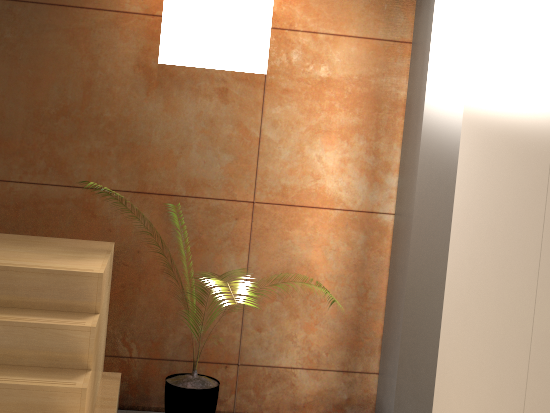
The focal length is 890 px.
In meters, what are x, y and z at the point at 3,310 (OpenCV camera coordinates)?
(-1.16, 0.44, 3.77)

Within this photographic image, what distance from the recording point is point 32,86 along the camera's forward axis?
4.72 m

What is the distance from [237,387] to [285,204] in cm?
106

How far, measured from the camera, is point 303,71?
4913 mm

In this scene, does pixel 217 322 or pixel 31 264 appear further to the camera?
pixel 217 322

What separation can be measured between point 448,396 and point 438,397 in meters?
0.11

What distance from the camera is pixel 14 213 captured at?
4780mm

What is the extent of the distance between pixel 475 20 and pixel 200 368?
2586 mm

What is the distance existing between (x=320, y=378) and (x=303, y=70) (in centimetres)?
174

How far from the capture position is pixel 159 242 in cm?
490

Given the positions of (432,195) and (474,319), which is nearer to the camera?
(474,319)

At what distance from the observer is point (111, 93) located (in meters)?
4.79

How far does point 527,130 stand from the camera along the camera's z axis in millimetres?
2802

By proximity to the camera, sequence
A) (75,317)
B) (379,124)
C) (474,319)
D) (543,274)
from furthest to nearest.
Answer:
(379,124), (75,317), (474,319), (543,274)

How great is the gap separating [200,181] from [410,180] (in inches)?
45.1

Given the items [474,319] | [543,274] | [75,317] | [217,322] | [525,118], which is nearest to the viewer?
[543,274]

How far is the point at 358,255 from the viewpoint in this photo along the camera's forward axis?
5.05 m

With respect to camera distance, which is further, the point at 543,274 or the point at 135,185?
the point at 135,185

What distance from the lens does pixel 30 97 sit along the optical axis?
186 inches

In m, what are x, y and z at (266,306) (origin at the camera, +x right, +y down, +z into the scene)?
(-0.05, 0.56, 5.01)

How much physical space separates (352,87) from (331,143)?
335mm

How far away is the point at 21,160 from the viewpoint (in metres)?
4.76

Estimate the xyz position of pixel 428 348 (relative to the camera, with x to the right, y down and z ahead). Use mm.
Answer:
(684, 632, 4010)
